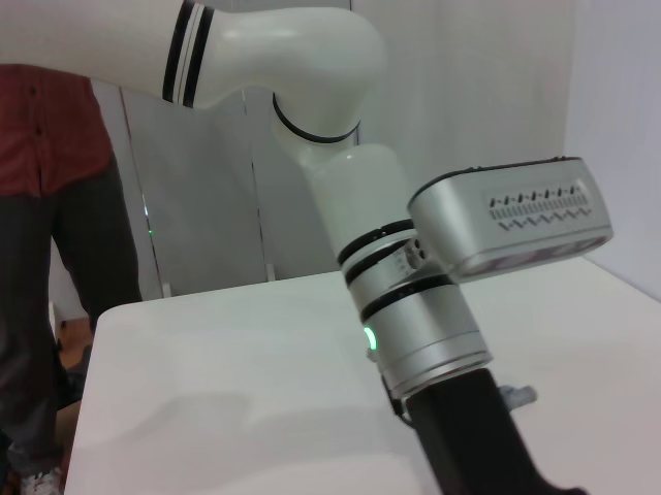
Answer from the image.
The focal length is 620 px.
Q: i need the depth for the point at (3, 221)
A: 106.0 cm
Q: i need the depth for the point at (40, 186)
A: 109.5 cm
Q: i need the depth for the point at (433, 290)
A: 33.7 cm
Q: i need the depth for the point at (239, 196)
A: 189.7 cm
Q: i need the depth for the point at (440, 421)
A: 30.9 cm
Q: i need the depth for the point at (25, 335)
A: 116.7 cm
